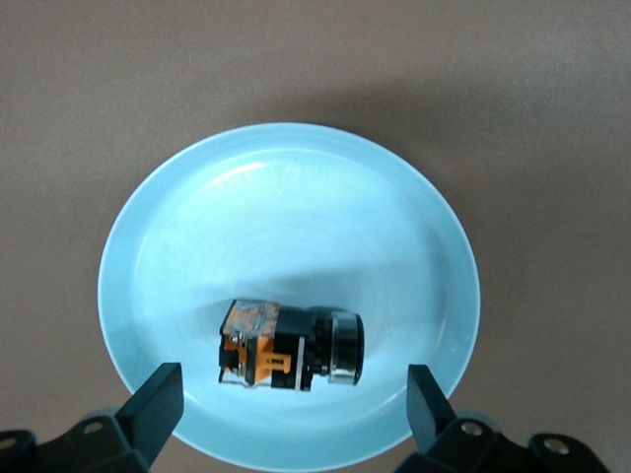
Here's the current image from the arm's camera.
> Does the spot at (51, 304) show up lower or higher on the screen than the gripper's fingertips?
higher
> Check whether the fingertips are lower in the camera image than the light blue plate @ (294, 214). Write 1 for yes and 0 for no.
1
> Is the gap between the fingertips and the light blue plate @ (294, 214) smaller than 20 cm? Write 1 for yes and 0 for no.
1
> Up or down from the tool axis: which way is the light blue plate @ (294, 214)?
up
